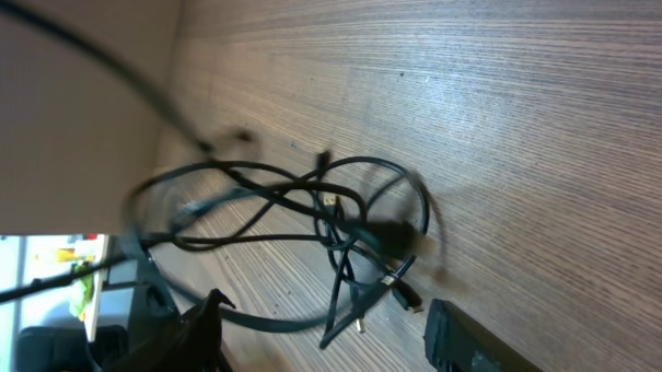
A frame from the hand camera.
1. Camera-to-spot at pixel (3, 269) range?
A) 2169.9 centimeters
B) 994.4 centimeters
C) 455.7 centimeters
D) 208.8 centimeters
D)
2. Compute the norm of the vector from the spot at pixel (500, 8) to the spot at pixel (3, 269).
A) 284.1 centimeters
B) 159.7 centimeters
C) 89.8 centimeters
D) 50.5 centimeters
A)
3. For this image, is the camera closer to the spot at pixel (18, 260) or not, when compared with the spot at pixel (141, 65)?
A) Yes
B) No
B)
4. Estimate depth: the spot at pixel (500, 8).
A) 25.4 centimeters
B) 41.2 centimeters
C) 108.0 centimeters
D) 66.7 centimeters
A)
5. What's the range from the camera to the spot at pixel (483, 323)?
A) 54.3 centimeters
B) 25.0 centimeters
B)
6. The spot at pixel (131, 326) from the spot at pixel (483, 323), distance?
A) 595.0 centimeters
B) 279.1 centimeters
C) 130.9 centimeters
B)
